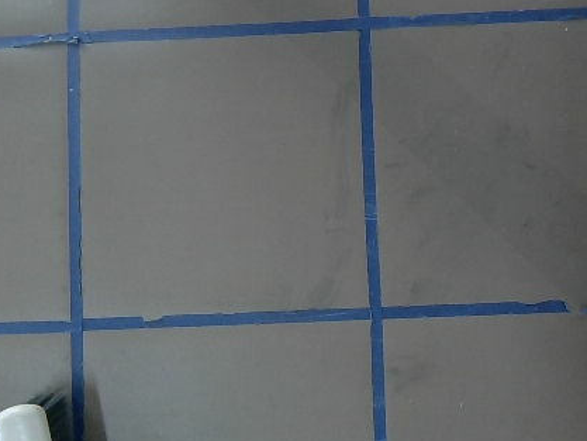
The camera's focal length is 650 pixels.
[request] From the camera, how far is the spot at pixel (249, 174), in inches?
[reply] 21.2 in
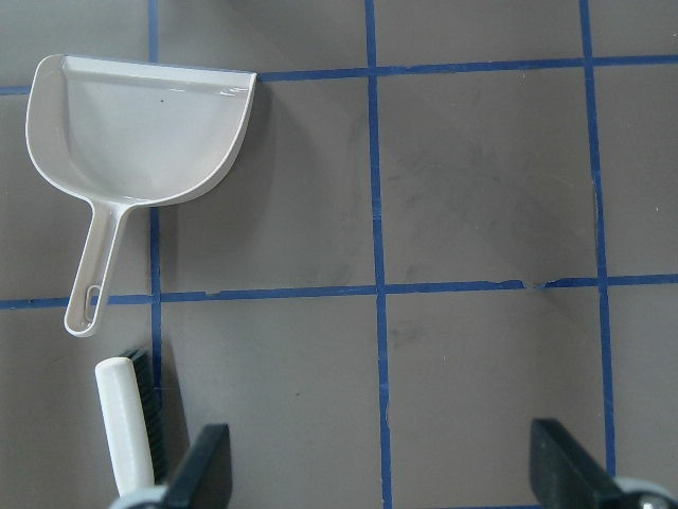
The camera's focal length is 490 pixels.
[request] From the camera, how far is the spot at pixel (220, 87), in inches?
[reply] 21.1 in
